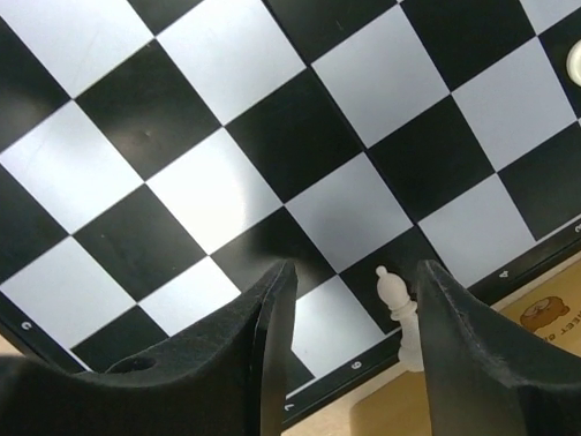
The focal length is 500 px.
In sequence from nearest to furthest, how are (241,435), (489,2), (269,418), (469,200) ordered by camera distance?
(241,435)
(269,418)
(489,2)
(469,200)

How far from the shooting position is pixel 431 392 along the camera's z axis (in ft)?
0.374

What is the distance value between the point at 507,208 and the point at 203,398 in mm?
134

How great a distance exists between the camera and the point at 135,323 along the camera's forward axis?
0.185 meters

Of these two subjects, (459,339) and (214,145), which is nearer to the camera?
(459,339)

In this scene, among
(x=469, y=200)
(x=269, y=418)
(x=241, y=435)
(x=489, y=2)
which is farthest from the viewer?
(x=469, y=200)

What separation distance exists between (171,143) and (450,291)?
98mm

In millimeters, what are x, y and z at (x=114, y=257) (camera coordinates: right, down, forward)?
(-58, 13, 177)

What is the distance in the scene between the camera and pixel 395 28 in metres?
0.147

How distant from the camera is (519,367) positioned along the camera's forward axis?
6.7 cm

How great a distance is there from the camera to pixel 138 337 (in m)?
0.187

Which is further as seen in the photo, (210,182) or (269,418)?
(210,182)

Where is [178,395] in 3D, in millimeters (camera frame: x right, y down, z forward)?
(-12, 19, 56)

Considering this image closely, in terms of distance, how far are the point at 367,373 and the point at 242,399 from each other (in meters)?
0.118

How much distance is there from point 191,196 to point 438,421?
0.103 metres

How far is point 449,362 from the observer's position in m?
0.092

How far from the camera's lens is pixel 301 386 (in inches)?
7.59

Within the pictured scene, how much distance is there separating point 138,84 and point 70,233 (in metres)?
0.055

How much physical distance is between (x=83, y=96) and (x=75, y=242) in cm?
4.8

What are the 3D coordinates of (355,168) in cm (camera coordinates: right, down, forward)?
(2.2, -1.6, 16.2)

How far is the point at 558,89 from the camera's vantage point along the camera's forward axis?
150mm

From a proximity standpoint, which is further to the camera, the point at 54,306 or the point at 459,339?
the point at 54,306

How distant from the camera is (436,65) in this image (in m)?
0.149
